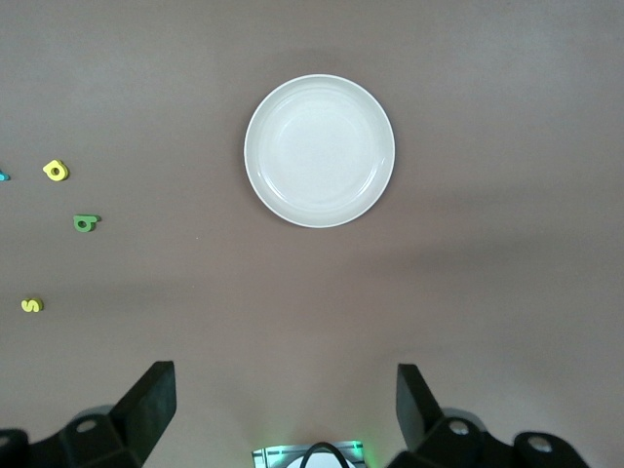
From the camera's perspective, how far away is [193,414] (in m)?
0.638

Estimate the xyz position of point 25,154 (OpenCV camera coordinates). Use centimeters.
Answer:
(-39.0, -10.9, 50.4)

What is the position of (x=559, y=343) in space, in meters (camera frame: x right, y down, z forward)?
(0.405, 0.179, 0.619)

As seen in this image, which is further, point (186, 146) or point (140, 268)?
point (140, 268)

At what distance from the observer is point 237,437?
655 millimetres

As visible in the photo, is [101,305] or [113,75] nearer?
[113,75]

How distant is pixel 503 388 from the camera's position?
25.26 inches

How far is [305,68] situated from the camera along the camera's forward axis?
48.5 cm

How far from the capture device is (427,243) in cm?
56.0

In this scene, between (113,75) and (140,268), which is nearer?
(113,75)

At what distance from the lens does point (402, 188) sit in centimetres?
53.5

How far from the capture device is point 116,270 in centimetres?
55.8

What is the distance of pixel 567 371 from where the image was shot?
635 mm

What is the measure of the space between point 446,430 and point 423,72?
48.2cm

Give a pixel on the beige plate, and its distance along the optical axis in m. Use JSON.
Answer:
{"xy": [319, 150], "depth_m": 0.511}

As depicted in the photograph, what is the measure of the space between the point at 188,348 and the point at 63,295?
0.665 feet

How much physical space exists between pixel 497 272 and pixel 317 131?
34.8 centimetres

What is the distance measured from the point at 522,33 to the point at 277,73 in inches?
12.57
